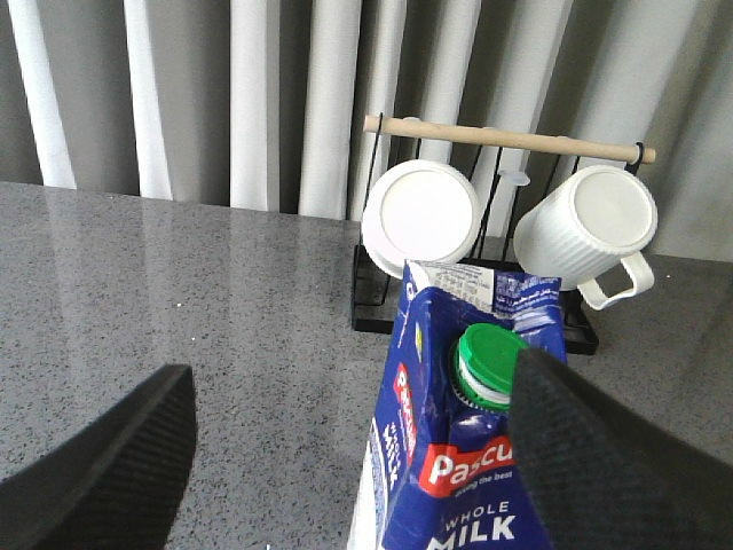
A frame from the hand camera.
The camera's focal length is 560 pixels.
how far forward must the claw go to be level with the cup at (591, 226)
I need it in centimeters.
30.2cm
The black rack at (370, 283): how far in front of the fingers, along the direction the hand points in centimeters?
41.7cm
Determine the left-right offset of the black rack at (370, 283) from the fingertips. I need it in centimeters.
1.0cm to the right
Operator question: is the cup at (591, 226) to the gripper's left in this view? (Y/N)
N
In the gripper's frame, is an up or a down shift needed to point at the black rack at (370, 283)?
down
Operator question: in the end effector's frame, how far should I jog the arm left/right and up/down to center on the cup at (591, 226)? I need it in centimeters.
17.2cm to the right, 5.8cm down
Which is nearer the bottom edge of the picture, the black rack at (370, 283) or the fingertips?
the fingertips
